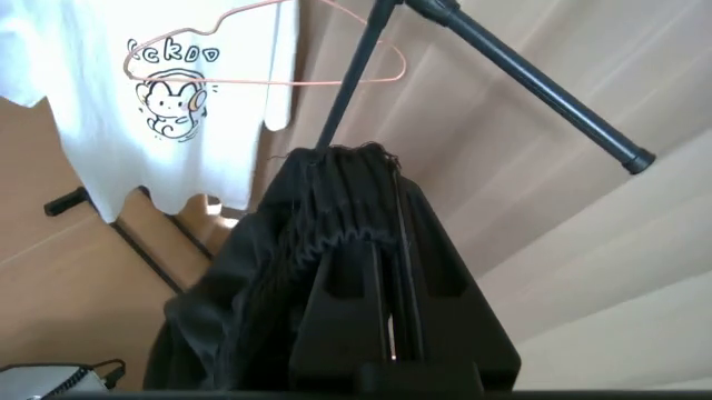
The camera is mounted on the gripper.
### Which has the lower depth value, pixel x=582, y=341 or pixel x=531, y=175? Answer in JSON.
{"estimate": "pixel x=531, y=175"}

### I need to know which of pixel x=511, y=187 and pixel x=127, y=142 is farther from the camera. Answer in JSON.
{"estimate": "pixel x=127, y=142"}

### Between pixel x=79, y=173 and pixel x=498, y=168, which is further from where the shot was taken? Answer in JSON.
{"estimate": "pixel x=79, y=173"}

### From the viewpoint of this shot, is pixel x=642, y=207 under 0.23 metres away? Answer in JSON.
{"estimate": false}

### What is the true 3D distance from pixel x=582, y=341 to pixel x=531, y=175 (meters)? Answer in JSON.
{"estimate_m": 0.404}

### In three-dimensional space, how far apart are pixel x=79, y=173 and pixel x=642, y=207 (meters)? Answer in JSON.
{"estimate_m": 1.105}

